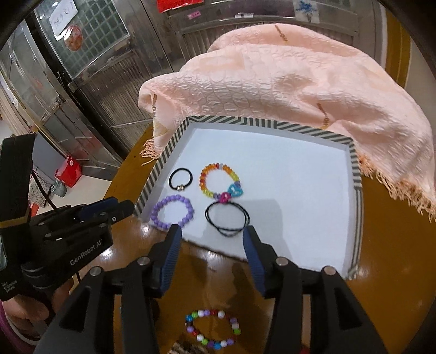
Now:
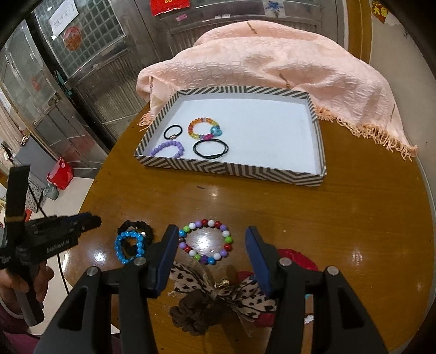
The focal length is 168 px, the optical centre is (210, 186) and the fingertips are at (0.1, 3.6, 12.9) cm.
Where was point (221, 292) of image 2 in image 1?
out of view
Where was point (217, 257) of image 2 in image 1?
[223, 345]
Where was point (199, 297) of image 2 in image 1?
out of view
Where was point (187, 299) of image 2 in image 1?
out of view
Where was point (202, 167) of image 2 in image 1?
[216, 247]
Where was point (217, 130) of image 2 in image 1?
[236, 189]
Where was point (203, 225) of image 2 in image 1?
[213, 314]
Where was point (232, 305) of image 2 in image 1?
out of view
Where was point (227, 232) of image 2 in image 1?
[237, 325]
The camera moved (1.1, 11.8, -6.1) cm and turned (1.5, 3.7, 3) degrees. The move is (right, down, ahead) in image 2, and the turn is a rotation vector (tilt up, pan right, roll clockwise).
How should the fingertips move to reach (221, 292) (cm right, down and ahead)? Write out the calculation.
Same point in image 1: out of view, so can't triangulate
Depth by eye: about 15.8 cm
Right of the camera: about 1.2 cm
Down from the camera: about 11.8 cm
From the fingertips = (right, down, depth) - fingertips = (1.2, 11.8, 15.8) - (0.1, 3.6, 12.9) = (1.1, 8.2, 2.9) cm
Would closing now pinch that exact spot? no
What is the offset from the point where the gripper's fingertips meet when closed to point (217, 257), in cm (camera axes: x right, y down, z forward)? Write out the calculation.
Same point in image 1: (223, 345)
Lens distortion: too large to triangulate
Depth by eye: about 19.9 cm
Right of the camera: about 0.8 cm
Down from the camera: about 9.1 cm
From the fingertips = (right, down, depth) - fingertips = (0.8, 9.1, 19.9) - (0.1, 3.6, 12.9) = (0.7, 5.5, 7.0) cm
Would closing now pinch that exact spot? no
